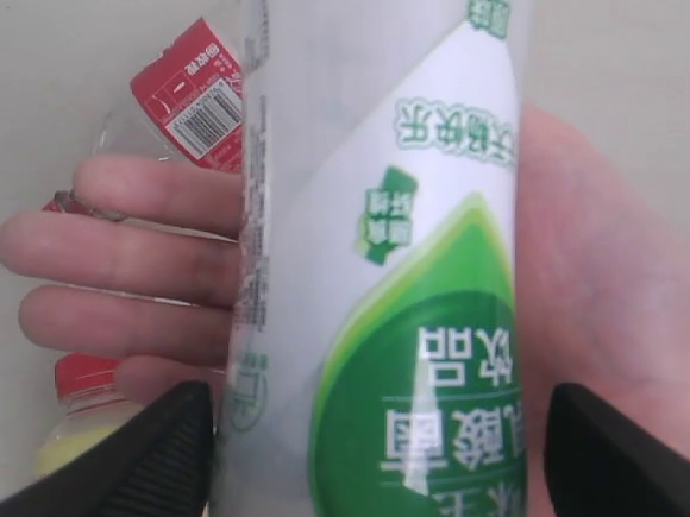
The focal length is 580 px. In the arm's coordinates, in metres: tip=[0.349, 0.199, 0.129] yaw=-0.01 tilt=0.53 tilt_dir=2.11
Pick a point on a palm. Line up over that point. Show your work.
Palm: at (607, 273)
Where the gripper would land: (386, 426)
Gap right in the image ≈ 0.045 m
Gap up in the image ≈ 0.033 m
Image right, in the arm's axes = (cos(yaw), sin(yaw)) = (cos(-0.01), sin(-0.01)) = (1.000, -0.010)
Image up, in the arm's axes = (-sin(yaw), cos(yaw)) = (0.010, 1.000)
Move = gap right · image right + gap up · image up = 0.045 · (1.000, -0.010) + 0.033 · (0.010, 1.000) = (0.045, 0.033) m
New position = tip + move = (0.349, 0.199) + (0.045, 0.033) = (0.394, 0.232) m
Distance to move = √(0.045² + 0.033²) = 0.056 m
Lined up before the move (within 0.02 m)? 0.056 ≥ 0.02, so no
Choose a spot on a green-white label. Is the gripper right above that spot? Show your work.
Green-white label: at (393, 298)
Where the gripper would land: (386, 426)
Gap right in the image ≈ 0.009 m
Gap up in the image ≈ 0.025 m
Image right, in the arm's axes = (cos(yaw), sin(yaw)) = (cos(-0.01), sin(-0.01)) = (1.000, -0.010)
Image up, in the arm's axes = (-sin(yaw), cos(yaw)) = (0.010, 1.000)
Move = gap right · image right + gap up · image up = 0.009 · (1.000, -0.010) + 0.025 · (0.010, 1.000) = (0.009, 0.025) m
New position = tip + move = (0.349, 0.199) + (0.009, 0.025) = (0.358, 0.224) m
Distance to move = √(0.009² + 0.025²) = 0.027 m
Lined up (within 0.02 m)? 0.027 ≥ 0.02, so no
